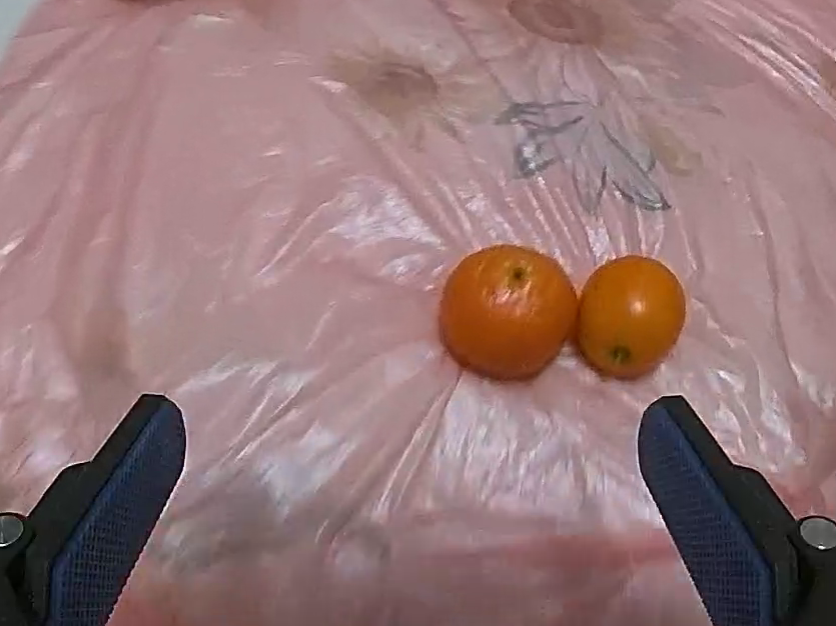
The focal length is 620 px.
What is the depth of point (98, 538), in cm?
7.4
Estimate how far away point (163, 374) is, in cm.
19.2
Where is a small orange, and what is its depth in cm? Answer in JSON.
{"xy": [505, 301], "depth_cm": 19.0}
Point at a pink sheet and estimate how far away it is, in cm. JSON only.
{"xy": [410, 617], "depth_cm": 15.7}
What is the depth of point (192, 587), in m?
0.156
